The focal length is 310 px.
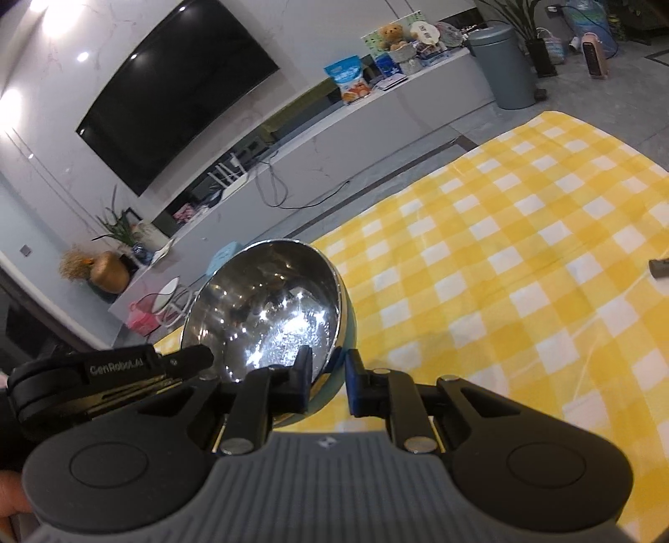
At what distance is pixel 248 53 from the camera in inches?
48.59

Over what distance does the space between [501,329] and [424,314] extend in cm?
8.1

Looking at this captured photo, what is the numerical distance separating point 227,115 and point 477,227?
166.7 cm

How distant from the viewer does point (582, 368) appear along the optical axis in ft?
0.56

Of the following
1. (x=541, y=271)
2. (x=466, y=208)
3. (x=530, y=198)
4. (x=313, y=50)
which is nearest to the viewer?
(x=541, y=271)

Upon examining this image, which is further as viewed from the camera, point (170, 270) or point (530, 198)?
point (170, 270)

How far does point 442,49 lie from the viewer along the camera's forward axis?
1201mm

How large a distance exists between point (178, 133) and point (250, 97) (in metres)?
0.46

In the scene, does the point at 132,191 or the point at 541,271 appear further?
the point at 132,191

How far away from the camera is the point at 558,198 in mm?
270

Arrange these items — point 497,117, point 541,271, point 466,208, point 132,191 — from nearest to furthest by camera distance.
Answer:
point 541,271, point 466,208, point 497,117, point 132,191

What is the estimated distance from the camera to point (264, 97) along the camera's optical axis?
1484mm

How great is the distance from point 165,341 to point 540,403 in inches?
27.93

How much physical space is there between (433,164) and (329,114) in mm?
691

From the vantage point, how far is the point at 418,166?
1.28 m

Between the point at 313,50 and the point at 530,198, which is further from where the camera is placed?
the point at 313,50

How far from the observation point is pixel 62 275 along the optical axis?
1.89 m

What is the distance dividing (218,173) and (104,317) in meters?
1.74

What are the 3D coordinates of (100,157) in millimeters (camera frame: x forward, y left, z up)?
(1489, 1453, 787)

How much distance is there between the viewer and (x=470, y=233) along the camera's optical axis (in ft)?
1.06

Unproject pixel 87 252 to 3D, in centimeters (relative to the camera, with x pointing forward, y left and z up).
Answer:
(205.4, 203.7, 24.5)

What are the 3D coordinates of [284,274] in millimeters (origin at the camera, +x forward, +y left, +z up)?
(199, 28, 4)

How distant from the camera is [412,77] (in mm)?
1240
